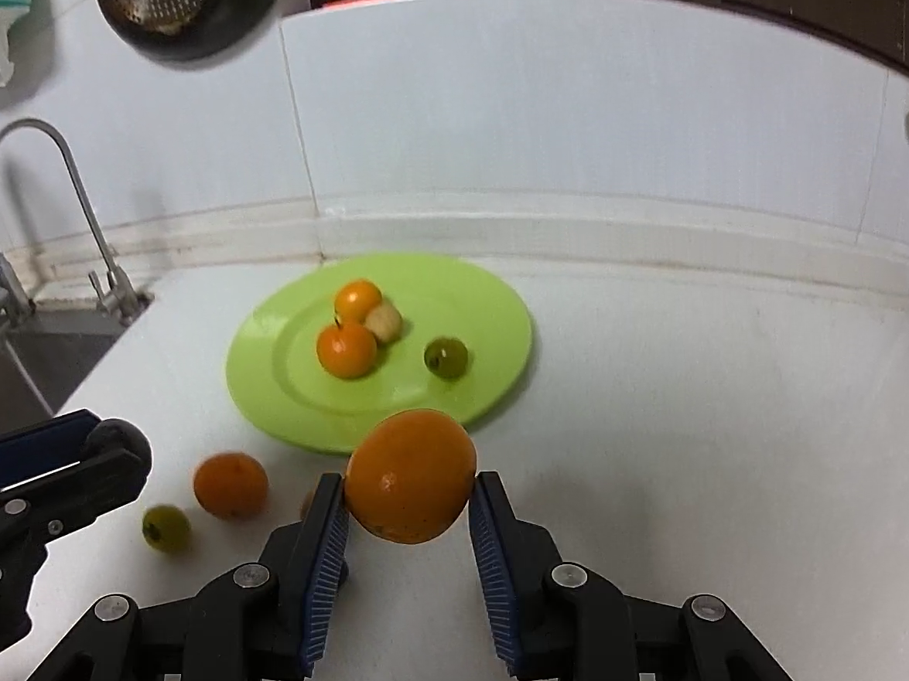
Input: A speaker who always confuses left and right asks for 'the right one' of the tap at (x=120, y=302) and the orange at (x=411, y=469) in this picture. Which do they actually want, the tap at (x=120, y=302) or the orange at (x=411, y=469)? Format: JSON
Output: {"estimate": "the tap"}
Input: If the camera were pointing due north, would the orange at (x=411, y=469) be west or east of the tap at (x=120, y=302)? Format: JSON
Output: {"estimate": "east"}
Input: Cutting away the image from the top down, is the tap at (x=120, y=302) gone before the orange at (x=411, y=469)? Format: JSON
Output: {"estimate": "yes"}
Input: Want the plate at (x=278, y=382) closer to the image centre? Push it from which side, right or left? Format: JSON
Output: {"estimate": "left"}
